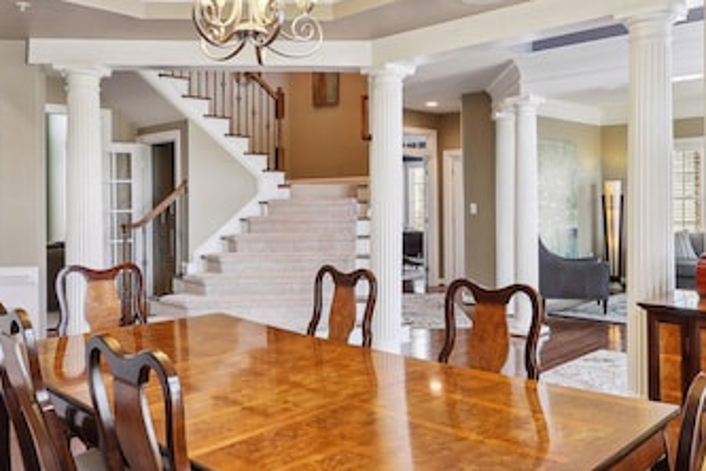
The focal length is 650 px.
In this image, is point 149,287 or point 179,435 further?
point 149,287

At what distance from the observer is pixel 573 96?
304 inches

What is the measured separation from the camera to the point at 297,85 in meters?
8.81

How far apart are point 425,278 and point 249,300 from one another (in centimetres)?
371

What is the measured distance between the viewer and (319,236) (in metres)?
6.53

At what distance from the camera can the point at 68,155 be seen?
466 centimetres

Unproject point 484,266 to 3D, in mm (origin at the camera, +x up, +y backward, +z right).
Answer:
(-352, -7588, 1562)

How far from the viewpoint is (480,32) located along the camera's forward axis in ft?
12.6

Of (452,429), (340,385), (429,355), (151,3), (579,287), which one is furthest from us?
(579,287)

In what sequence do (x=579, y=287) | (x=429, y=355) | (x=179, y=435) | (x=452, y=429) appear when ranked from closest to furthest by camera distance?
(x=179, y=435)
(x=452, y=429)
(x=429, y=355)
(x=579, y=287)

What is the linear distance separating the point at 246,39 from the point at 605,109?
7566mm

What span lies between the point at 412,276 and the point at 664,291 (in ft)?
19.7

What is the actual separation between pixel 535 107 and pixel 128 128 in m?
4.68

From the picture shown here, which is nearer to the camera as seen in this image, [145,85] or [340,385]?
[340,385]

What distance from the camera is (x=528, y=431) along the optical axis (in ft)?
5.28

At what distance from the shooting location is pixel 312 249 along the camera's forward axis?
6476 mm

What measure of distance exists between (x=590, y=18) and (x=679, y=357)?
1.78m

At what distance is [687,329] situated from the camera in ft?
8.56

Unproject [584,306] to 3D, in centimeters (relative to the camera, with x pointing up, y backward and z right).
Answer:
(-84, -767, 278)

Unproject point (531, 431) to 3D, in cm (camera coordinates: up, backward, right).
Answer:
(-48, -161, 44)

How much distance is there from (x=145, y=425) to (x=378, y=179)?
3.41 meters

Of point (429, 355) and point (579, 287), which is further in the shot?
point (579, 287)

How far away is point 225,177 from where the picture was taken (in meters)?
7.10
